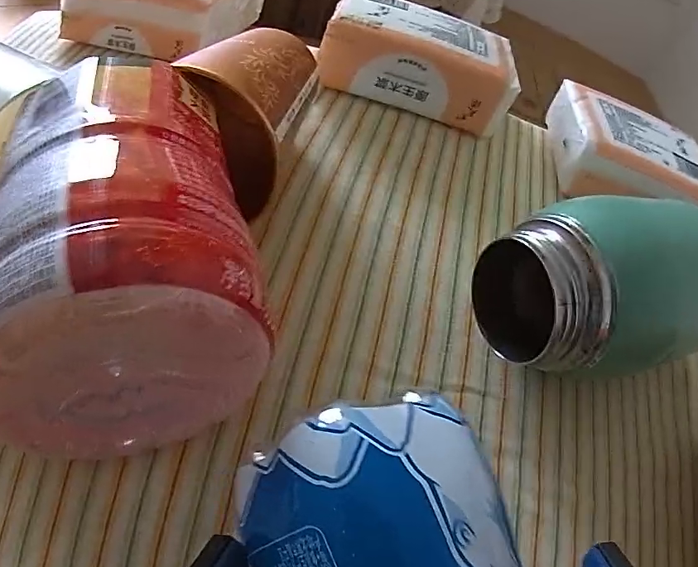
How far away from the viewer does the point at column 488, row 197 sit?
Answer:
roughly 266 millimetres
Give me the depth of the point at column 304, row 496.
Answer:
roughly 95 millimetres
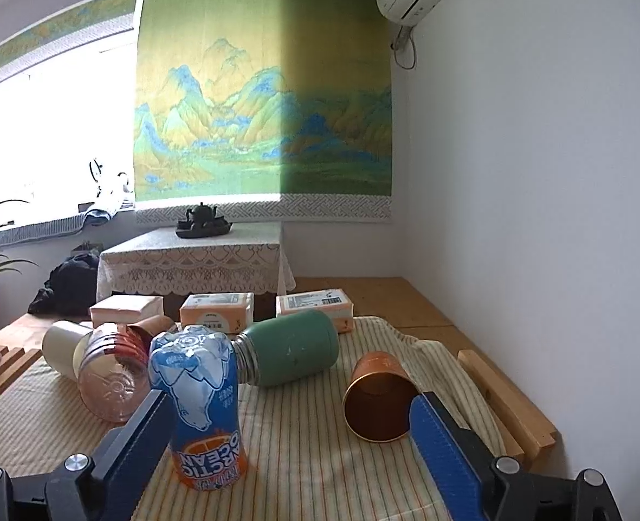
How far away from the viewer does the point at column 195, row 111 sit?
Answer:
roughly 1634 millimetres
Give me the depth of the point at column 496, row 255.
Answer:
roughly 1047 millimetres
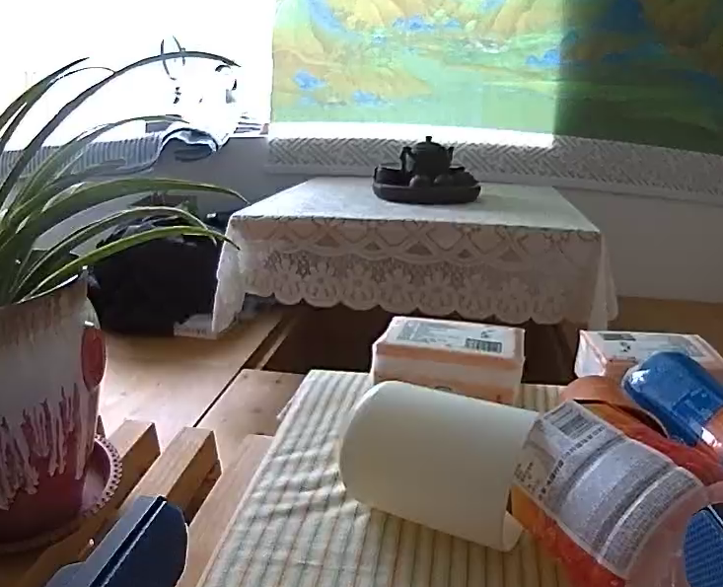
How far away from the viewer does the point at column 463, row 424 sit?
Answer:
roughly 290 millimetres
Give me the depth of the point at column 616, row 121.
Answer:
roughly 1614 millimetres
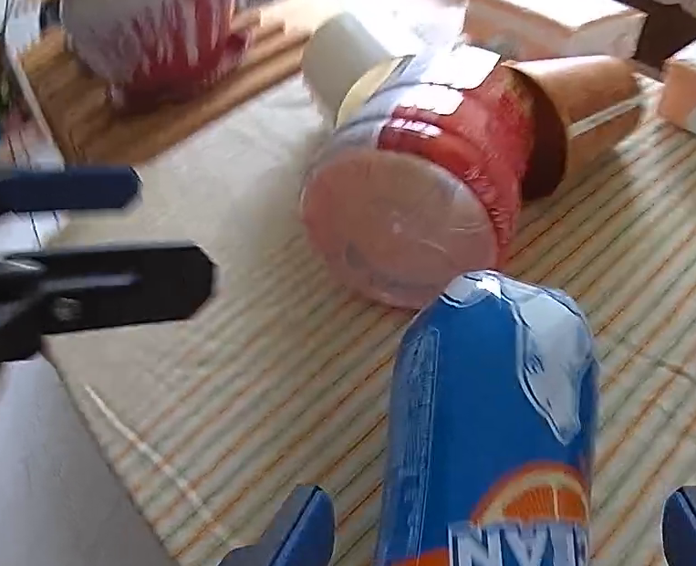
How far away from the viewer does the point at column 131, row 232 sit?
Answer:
roughly 324 millimetres
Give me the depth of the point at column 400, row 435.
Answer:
roughly 152 millimetres
